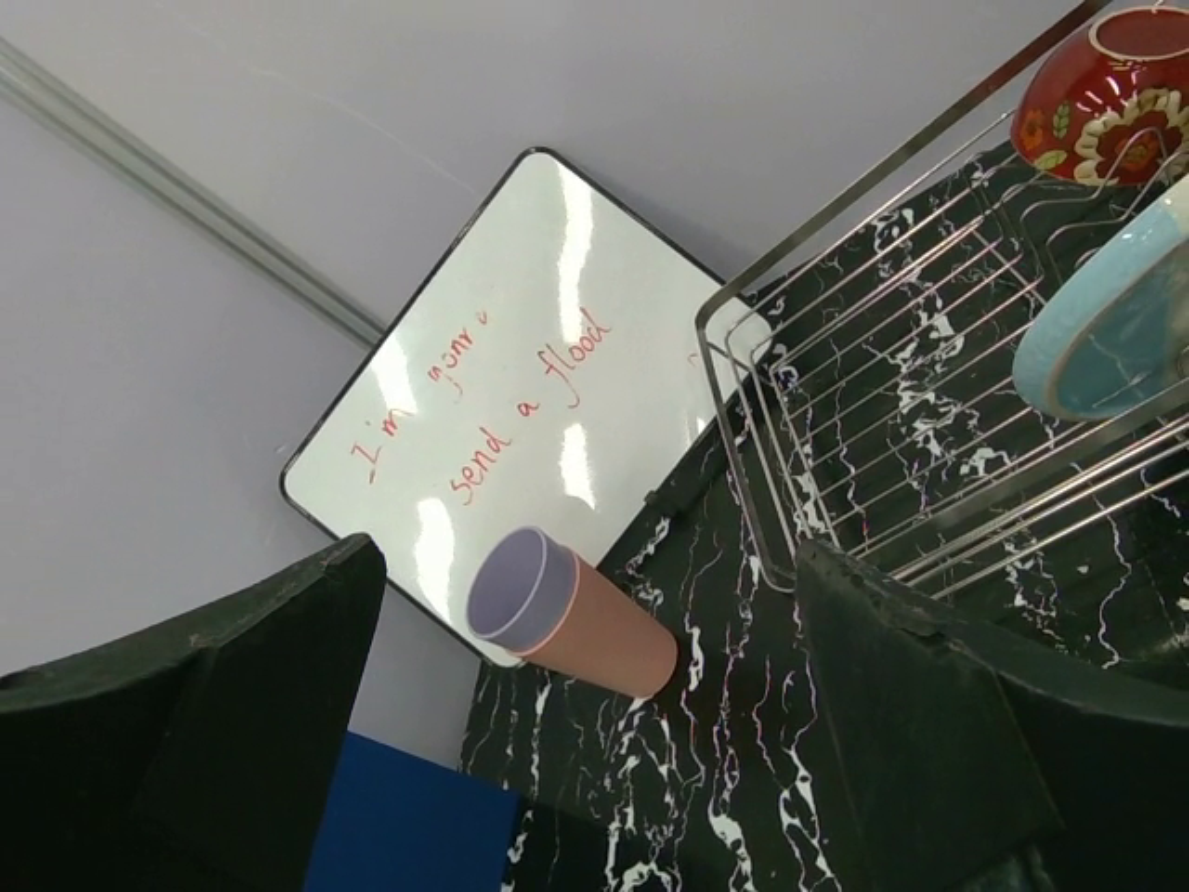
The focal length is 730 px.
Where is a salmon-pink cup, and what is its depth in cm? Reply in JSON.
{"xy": [539, 603], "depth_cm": 48.8}
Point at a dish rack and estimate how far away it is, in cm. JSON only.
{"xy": [881, 437], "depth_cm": 55.0}
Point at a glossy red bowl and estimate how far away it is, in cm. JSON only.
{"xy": [1104, 110], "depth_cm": 42.5}
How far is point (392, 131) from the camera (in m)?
0.677
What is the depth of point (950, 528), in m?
0.470
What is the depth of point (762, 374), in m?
0.689
